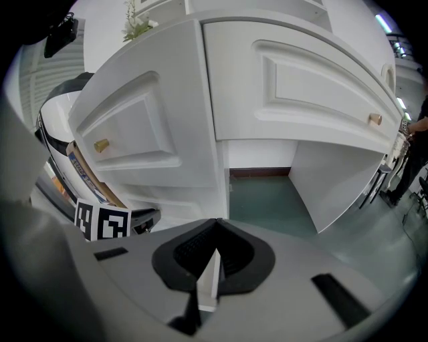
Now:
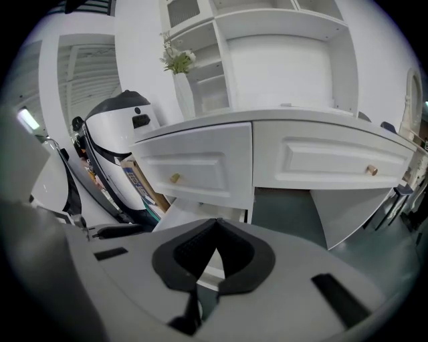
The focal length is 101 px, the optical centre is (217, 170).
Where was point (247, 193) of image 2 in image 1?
[207, 152]
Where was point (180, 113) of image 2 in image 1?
hidden
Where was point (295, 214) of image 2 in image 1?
[276, 201]
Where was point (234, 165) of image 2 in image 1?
[176, 93]
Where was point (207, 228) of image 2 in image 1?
on the gripper
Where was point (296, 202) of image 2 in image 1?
[275, 188]
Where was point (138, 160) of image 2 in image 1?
[75, 136]
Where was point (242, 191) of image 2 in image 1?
[198, 149]
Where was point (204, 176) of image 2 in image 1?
[135, 131]
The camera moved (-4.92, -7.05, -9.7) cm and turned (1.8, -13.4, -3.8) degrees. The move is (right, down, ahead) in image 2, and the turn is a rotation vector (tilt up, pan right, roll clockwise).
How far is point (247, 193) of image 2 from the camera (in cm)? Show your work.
Match in image 1: (207, 152)
Lens distortion: small
With the camera's turn undone = (207, 152) rotated by (-1.8, 13.4, 3.8) degrees = (232, 155)
Disparity in y = 155 - 193 = -38 px
Pixels from centre = 155 - 170 = -15 px
Depth = (focal length * move down - pixels from centre * move ahead) / disparity = (101 * (-7.05) - (-15) * (-9.7)) / (-38) = (-712.05 - 145.5) / (-38) = -857.55 / (-38) = 22.6 cm
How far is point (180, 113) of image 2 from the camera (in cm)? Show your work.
Match in image 1: hidden, so can't triangulate
Depth by eye ≈ 79.4 cm
